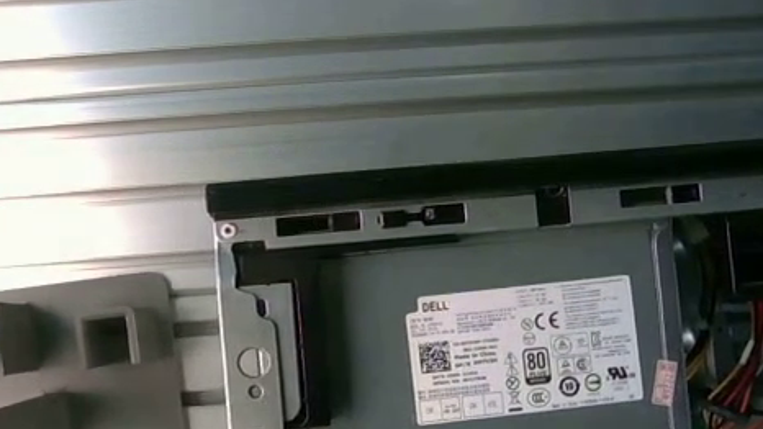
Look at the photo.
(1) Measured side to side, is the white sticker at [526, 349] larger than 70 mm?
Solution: no
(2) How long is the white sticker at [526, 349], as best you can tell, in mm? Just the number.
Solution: 77
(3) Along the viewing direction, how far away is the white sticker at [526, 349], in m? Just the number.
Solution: 0.218
